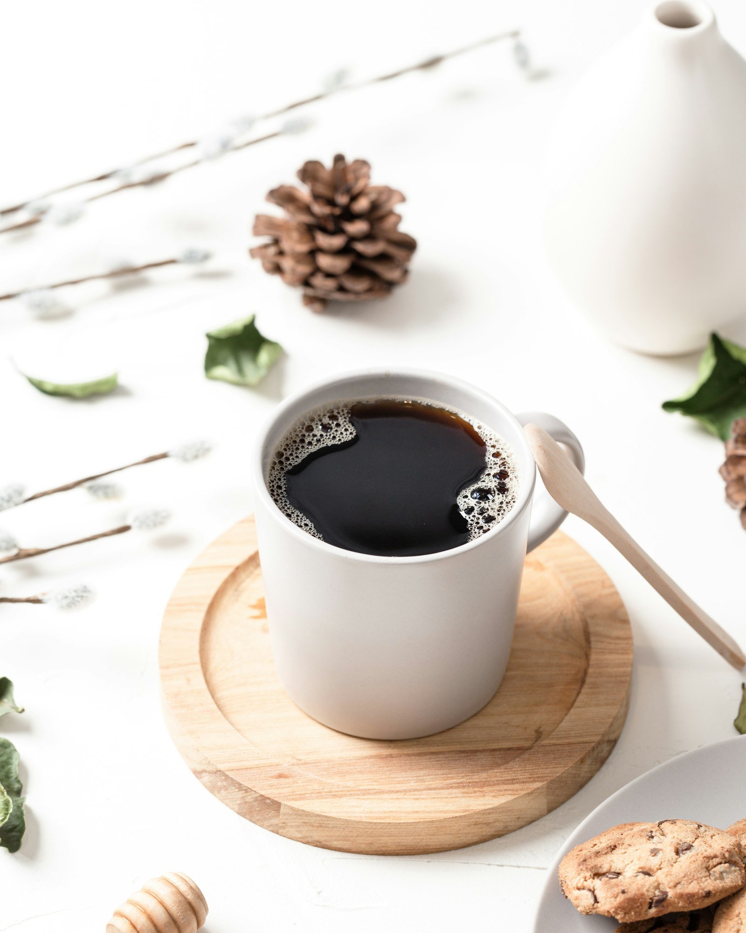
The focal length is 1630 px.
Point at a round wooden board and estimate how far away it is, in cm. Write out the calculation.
Pixel: (395, 775)
Opposite edges: (168, 715), (623, 715)
Size in the image = 623 - 168 = 455 px
Real size ≈ 14.2 cm
Distance = focal length × real size / size in the image = 1630 × 14.2 / 455 = 50.9 cm
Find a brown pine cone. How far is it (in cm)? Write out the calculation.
Pixel: (335, 234)
Opposite edges: (256, 215), (409, 256)
Size in the image = √((409 - 256)² + (256 - 215)²) = 158 px
Real size ≈ 6.7 cm
Distance = focal length × real size / size in the image = 1630 × 6.7 / 158 = 69.1 cm
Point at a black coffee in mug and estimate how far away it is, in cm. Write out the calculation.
Pixel: (393, 476)
Opposite edges: (270, 471), (516, 482)
Size in the image = √((516 - 270)² + (482 - 471)²) = 246 px
Real size ≈ 7.6 cm
Distance = focal length × real size / size in the image = 1630 × 7.6 / 246 = 50.4 cm
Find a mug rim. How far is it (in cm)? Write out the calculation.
Pixel: (391, 372)
Opposite edges: (252, 456), (534, 470)
Size in the image = √((534 - 252)² + (470 - 456)²) = 282 px
Real size ≈ 8.3 cm
Distance = focal length × real size / size in the image = 1630 × 8.3 / 282 = 48.0 cm
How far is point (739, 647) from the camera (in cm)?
54.9
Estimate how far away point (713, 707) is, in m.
0.536
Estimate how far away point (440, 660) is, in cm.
48.7
